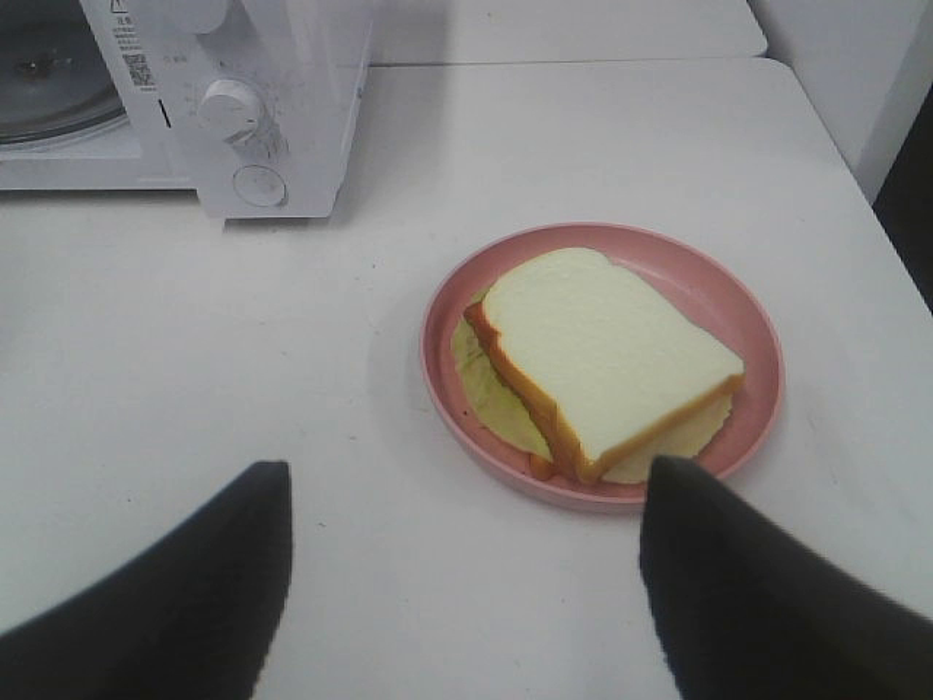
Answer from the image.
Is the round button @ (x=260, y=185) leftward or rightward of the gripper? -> Left
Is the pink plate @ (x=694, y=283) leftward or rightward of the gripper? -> Right
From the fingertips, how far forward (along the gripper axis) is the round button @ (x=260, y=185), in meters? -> 0.413m
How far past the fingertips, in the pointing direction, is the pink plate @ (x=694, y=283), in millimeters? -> 347mm
